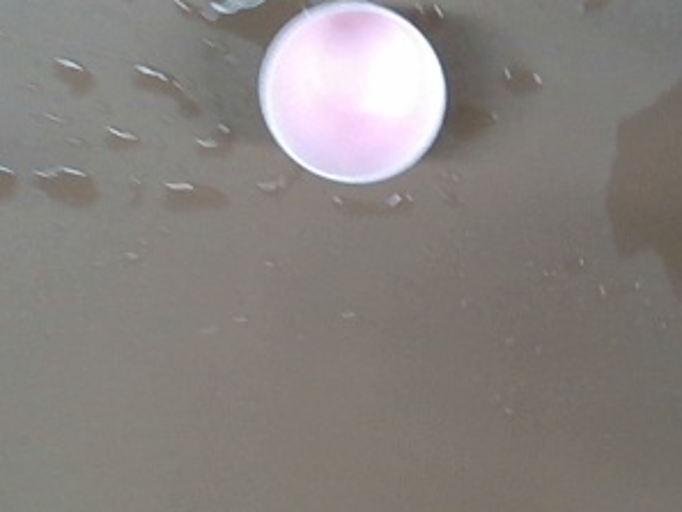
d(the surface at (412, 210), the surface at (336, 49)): 4.5 inches
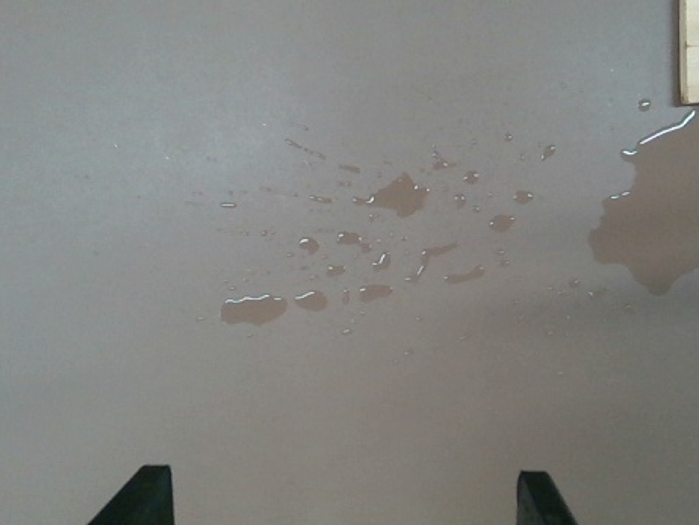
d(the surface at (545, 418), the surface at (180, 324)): 16.5 inches
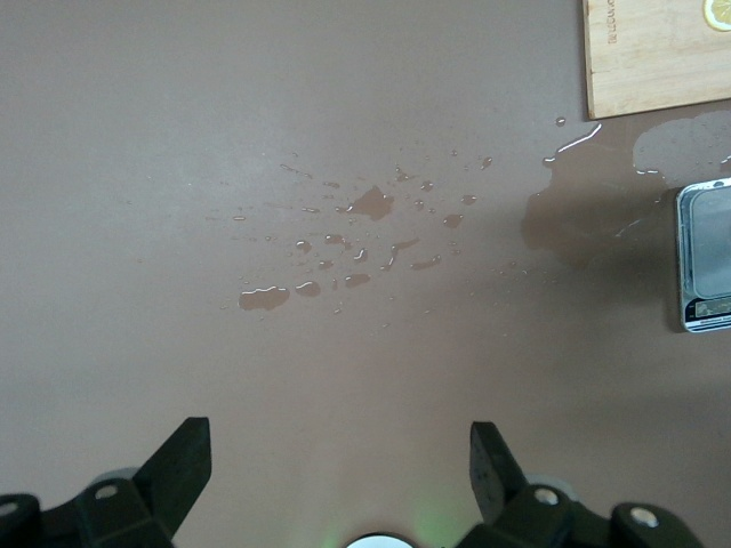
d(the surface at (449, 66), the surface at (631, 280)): 15.0 inches
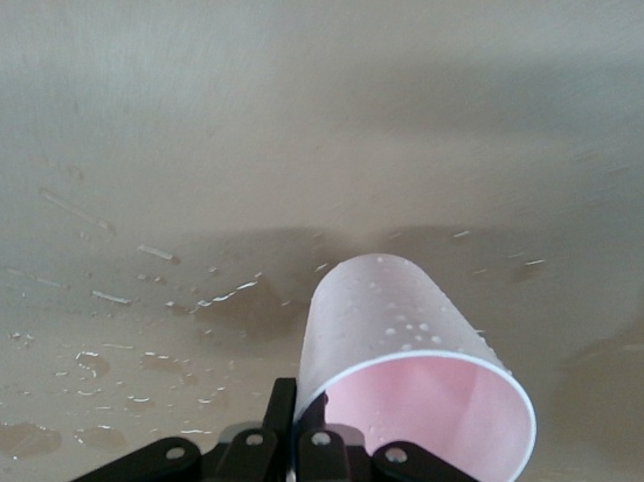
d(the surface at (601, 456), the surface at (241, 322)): 10.2 inches
